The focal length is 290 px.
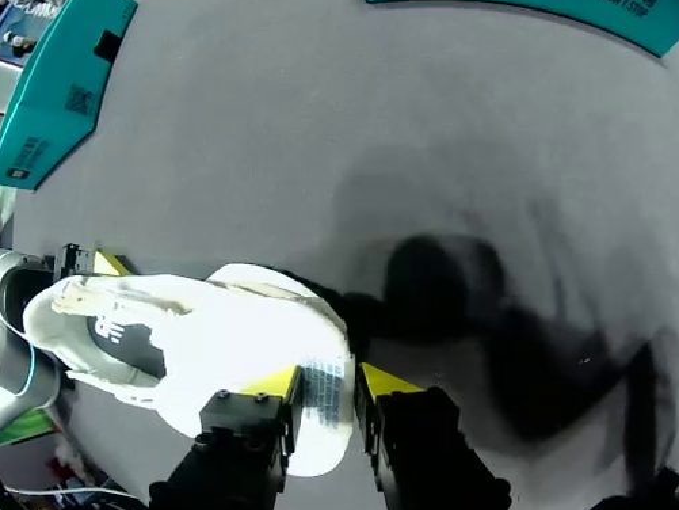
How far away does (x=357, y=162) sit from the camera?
179mm

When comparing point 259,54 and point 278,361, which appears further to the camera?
point 259,54

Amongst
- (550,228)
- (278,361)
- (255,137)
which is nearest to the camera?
(278,361)

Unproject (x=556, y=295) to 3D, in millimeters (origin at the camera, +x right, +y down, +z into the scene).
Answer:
(139, 24, 145)

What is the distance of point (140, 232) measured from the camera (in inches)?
9.07

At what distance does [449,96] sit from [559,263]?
0.131m

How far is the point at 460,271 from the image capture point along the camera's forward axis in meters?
0.162

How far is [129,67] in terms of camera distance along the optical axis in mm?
258

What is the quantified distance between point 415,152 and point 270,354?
0.143 m

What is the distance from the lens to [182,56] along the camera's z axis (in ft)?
0.743

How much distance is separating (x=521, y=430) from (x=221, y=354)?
0.203 meters

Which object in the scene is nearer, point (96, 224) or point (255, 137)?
point (255, 137)

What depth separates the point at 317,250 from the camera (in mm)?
184

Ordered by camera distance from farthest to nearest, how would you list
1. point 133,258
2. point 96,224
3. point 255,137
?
point 96,224 → point 133,258 → point 255,137

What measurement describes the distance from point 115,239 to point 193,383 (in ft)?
0.711

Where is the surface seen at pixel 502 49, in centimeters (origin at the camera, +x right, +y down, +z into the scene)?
(12.6, -15.8, 15.2)

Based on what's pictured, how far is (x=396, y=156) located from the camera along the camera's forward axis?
0.173 m

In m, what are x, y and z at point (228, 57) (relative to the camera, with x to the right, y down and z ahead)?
(-0.102, -0.187, 0.209)

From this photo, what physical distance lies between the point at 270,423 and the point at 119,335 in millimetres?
208

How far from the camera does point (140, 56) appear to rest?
25.2cm

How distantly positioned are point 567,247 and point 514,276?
0.045 m

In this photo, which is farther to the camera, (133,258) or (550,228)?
(133,258)

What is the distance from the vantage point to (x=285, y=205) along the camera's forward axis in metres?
0.191
